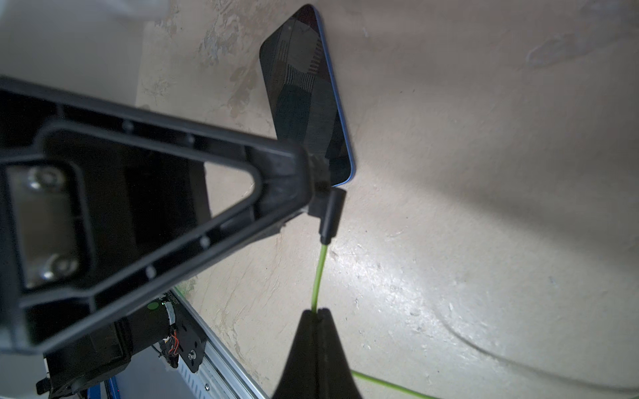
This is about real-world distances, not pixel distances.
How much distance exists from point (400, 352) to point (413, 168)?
140 millimetres

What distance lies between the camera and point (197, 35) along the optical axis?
0.301m

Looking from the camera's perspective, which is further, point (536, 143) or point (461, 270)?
point (461, 270)

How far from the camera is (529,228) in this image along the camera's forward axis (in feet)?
0.449

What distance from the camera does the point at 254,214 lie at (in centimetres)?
6.6

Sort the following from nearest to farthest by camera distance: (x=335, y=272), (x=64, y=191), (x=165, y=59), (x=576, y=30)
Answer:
(x=64, y=191) → (x=576, y=30) → (x=335, y=272) → (x=165, y=59)

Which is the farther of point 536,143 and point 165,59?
point 165,59

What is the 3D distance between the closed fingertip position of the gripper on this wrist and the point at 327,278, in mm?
125

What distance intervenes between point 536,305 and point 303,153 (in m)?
0.173

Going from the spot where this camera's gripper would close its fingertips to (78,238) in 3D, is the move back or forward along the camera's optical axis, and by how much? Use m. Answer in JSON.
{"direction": "back", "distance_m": 0.033}

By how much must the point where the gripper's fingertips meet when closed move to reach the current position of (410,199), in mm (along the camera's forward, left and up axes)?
(77, -72, 50)

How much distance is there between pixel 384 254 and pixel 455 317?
0.062 meters

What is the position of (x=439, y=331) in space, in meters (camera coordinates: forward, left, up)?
(0.168, -0.093, -0.093)

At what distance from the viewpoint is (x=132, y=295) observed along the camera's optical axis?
62mm

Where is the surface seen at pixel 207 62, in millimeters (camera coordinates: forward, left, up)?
(295, 143, 166)

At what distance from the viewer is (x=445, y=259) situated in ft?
0.534

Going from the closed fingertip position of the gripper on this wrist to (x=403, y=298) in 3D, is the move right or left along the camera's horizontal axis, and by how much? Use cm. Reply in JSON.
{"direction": "right", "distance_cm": 7.0}

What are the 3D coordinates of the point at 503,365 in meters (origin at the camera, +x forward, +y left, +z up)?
(0.148, -0.125, -0.104)

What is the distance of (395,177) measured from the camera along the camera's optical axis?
0.581 feet

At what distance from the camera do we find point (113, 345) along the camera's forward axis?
0.313m

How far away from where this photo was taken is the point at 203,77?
0.301 metres

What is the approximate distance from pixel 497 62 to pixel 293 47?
0.161 metres

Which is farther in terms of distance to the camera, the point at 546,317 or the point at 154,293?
the point at 546,317

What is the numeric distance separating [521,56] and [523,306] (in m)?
0.143

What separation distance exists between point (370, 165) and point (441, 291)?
10.3cm

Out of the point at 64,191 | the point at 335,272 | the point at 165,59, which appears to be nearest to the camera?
the point at 64,191

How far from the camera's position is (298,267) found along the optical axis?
0.237m
